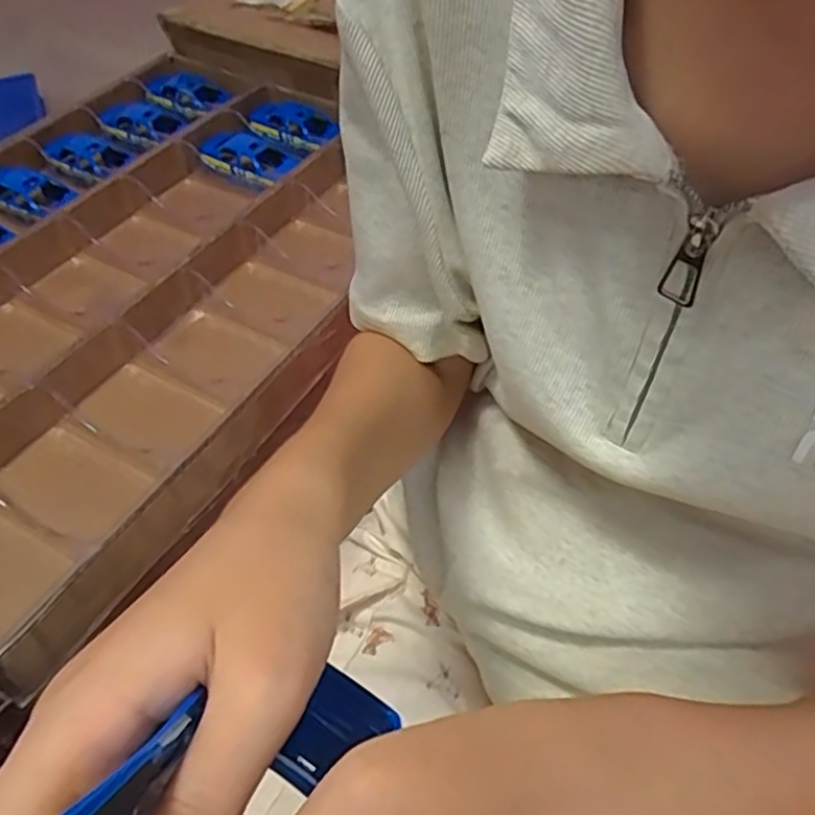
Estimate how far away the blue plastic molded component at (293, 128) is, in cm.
82.9
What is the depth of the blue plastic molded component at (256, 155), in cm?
78.5
